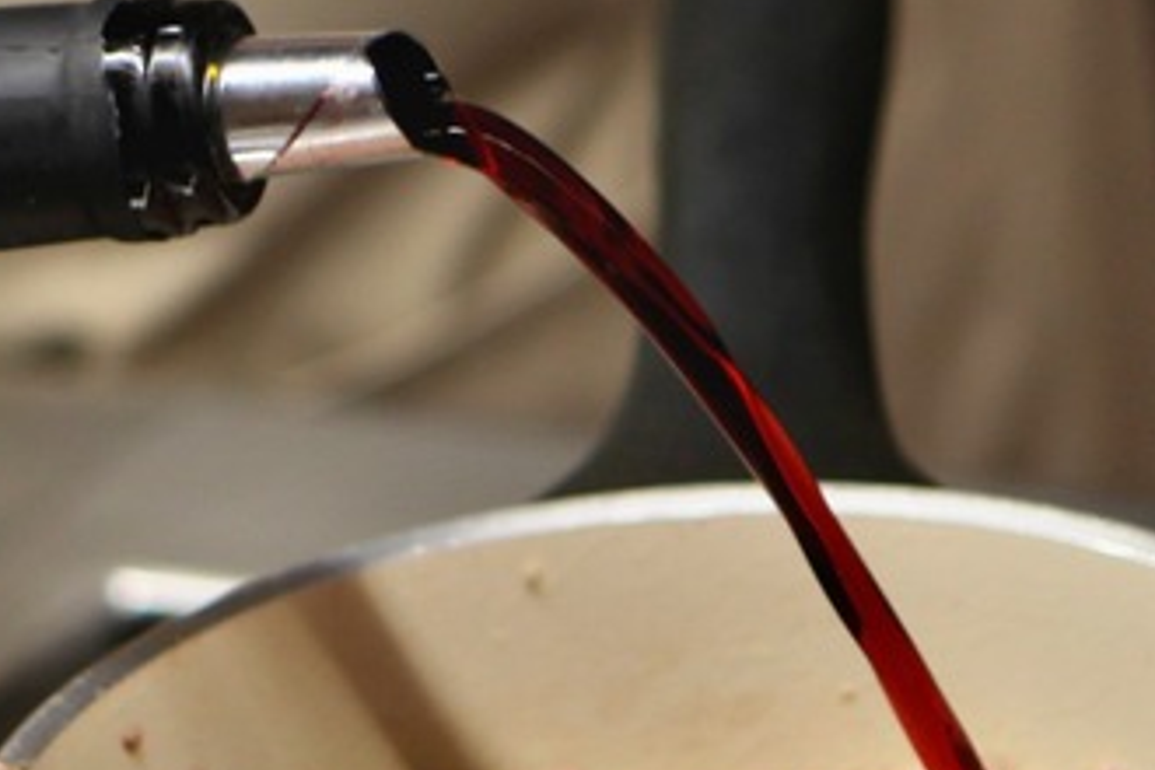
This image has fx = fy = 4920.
Operator: Which is closer: the spot at pixel (673, 635), the bottle pourer spout near (309, 103)? Format: JSON
Robot: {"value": "bottle pourer spout near (309, 103)"}
Operator: Please tell me the depth of the spot at pixel (985, 544) as seen from the camera. Report lengths in m. Format: JSON
Robot: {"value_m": 0.665}
Operator: How far into the scene is the stream of red wine, counting from the camera? Report lengths in m. Format: JSON
Robot: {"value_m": 0.635}
